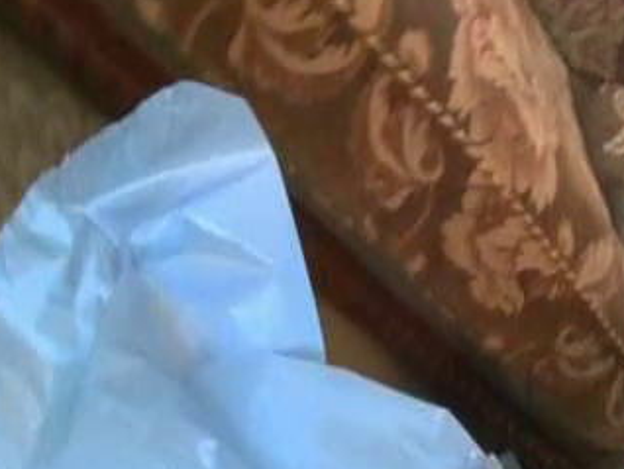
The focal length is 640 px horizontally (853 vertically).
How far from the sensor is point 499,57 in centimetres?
84.8

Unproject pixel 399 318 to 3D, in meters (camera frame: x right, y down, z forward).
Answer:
(0.151, 0.107, 1.082)

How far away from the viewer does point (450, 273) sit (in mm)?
868

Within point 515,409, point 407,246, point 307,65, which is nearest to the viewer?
point 307,65

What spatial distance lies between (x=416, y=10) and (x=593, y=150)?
2.022 ft

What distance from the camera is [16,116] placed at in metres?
0.91

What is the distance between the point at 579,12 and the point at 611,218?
0.40 metres

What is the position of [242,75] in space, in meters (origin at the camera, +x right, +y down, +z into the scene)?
(-0.071, -0.130, 0.738)

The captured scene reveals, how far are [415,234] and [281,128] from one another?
7.99 inches

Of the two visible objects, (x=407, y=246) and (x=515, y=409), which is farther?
(x=515, y=409)

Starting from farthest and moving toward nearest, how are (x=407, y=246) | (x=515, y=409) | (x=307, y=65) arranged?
(x=515, y=409) → (x=407, y=246) → (x=307, y=65)

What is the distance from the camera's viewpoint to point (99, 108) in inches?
38.40

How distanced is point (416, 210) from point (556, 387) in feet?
1.24

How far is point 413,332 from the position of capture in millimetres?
1105

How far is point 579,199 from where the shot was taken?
926 millimetres

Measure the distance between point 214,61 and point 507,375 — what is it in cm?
57.3

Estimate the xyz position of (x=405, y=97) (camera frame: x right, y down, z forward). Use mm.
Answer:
(111, -120, 747)

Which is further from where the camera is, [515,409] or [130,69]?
[515,409]

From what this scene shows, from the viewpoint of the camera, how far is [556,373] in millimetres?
978

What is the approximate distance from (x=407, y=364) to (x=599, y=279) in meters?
0.37

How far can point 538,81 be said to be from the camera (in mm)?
962

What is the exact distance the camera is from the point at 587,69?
4.492 feet
